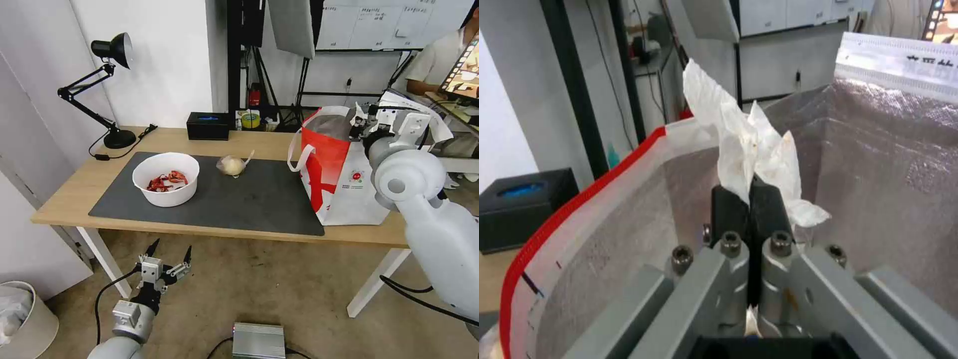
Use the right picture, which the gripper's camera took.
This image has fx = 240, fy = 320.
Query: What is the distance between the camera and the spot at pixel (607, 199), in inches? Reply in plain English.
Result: The distance from the camera to the spot at pixel (607, 199) is 7.8 in.
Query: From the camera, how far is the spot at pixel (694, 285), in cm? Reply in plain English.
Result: In camera coordinates, the spot at pixel (694, 285) has a depth of 7.5 cm.
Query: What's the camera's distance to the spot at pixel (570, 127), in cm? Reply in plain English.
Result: In camera coordinates, the spot at pixel (570, 127) has a depth of 81.6 cm.
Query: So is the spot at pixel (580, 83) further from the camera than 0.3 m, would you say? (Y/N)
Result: Y.
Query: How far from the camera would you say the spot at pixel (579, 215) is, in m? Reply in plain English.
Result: The distance from the camera to the spot at pixel (579, 215) is 0.181 m.
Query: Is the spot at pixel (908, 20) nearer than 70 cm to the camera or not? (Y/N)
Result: N.
